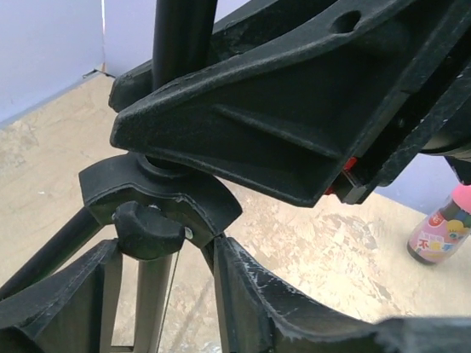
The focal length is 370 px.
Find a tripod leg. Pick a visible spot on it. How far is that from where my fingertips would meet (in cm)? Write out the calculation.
Where the fingertips would meet: at (168, 246), depth ≈ 14.8 cm
Tripod leg: at (153, 272), depth ≈ 20.4 cm
Forward = object depth − fingertip depth = 20.4 − 14.8 = 5.6 cm
Right of the fingertips ≈ -1.1 cm
Down from the fingertips ≈ 2.4 cm
Total distance = √(forward² + right² + down²) = √(5.6² + (-1.1)² + 2.4²) = 6.2 cm
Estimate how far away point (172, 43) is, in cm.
11.4
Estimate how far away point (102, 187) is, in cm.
14.7
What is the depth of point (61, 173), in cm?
49.3
